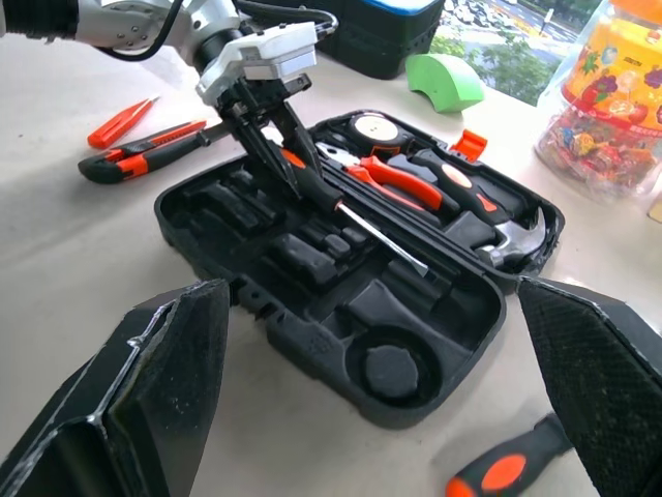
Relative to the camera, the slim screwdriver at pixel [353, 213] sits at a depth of 324 mm.
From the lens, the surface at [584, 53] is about 414 mm away.
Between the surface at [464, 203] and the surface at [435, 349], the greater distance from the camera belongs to the surface at [464, 203].
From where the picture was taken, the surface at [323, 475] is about 213 mm away.
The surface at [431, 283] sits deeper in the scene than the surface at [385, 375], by 61 mm.
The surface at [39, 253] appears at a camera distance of 284 mm.
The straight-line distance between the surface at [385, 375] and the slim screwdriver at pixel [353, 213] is 135 mm.
